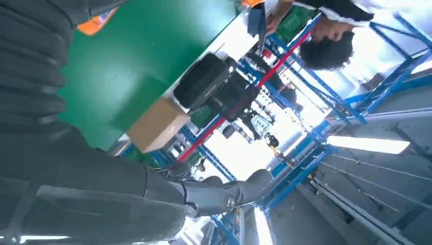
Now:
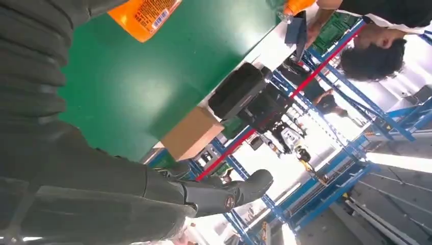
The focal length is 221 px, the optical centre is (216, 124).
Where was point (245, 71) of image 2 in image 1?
[209, 61]
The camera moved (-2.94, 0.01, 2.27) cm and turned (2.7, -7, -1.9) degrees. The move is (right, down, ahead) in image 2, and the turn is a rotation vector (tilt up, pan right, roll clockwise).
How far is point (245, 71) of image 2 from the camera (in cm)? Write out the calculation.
Match in image 1: (209, 61)
Lens distortion: small
Without the rotation = (209, 61) rotated by (-2.7, 7, 1.9) degrees = (238, 72)
Parallax in x = 238 - 245 = -7 px, too small to triangulate
Depth by eye ~ 88.6 cm
